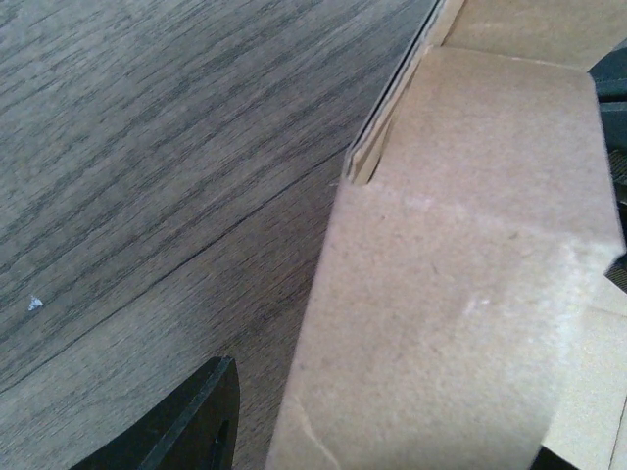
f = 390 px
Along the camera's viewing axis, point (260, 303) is 6.7 inches out.
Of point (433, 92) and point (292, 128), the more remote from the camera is point (292, 128).
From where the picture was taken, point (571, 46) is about 2.5 inches away.
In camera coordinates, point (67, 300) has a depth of 6.2 inches.
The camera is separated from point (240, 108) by 6.5 inches.
